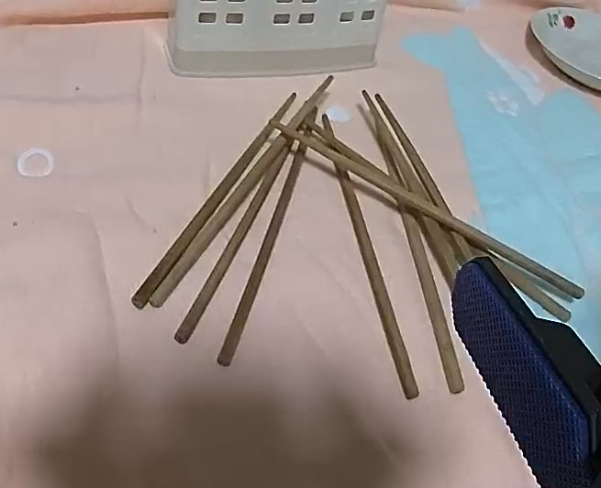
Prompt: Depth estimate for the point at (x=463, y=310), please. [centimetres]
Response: around 11.5 cm

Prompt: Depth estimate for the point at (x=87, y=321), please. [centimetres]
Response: around 27.5 cm

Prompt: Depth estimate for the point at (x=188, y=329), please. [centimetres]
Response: around 28.5 cm

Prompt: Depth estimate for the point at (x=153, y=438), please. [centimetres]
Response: around 24.3 cm

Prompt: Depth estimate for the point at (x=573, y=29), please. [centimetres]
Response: around 61.7 cm

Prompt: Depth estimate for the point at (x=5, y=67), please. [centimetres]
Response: around 40.0 cm

